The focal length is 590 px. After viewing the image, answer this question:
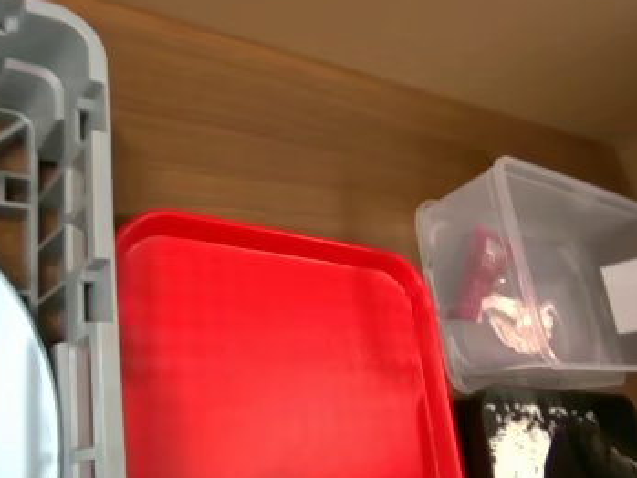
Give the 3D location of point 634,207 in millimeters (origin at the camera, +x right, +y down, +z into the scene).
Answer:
(343, -35, 676)

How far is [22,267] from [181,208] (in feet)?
0.40

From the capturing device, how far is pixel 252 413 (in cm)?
39.1

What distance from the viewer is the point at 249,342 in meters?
0.41

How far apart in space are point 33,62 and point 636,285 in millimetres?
667

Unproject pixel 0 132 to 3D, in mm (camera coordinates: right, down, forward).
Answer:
(-191, -64, 340)

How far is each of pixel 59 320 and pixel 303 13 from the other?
13.56 inches

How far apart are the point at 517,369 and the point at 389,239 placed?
154mm

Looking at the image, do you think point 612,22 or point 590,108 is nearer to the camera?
point 612,22

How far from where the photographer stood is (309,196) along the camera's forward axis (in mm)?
505

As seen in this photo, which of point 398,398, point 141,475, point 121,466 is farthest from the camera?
point 398,398

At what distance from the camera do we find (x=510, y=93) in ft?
2.43

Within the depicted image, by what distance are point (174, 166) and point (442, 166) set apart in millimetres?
331

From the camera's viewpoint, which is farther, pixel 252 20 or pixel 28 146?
pixel 252 20

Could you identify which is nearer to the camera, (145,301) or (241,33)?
(145,301)

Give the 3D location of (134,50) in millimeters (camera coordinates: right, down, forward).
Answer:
(-140, -143, 439)

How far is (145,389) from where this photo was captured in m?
0.35

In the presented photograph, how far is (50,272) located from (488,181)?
1.186 feet

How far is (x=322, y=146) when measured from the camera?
0.54 meters

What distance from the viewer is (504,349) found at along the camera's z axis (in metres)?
0.49

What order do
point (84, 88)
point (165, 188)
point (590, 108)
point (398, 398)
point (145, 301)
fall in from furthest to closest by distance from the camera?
point (590, 108) > point (398, 398) > point (165, 188) > point (145, 301) > point (84, 88)

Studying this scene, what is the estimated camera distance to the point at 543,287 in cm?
68.8

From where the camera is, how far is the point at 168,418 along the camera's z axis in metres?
0.35
